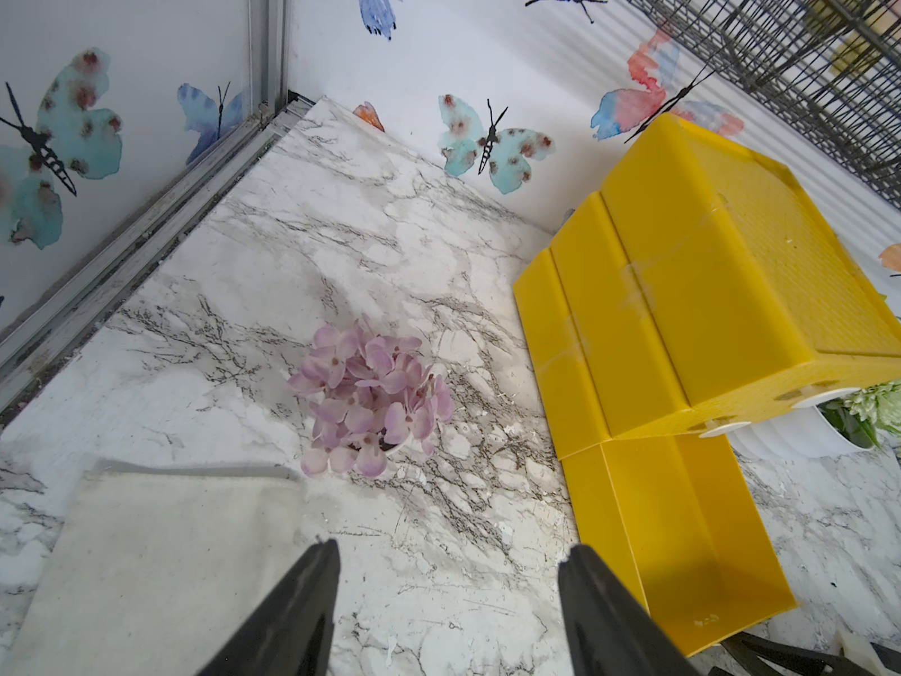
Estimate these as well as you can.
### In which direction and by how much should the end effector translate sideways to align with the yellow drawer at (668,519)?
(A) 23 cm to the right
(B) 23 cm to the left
A

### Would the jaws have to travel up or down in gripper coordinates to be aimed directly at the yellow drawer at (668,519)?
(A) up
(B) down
B

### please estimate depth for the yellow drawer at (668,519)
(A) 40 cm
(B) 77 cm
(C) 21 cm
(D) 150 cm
A

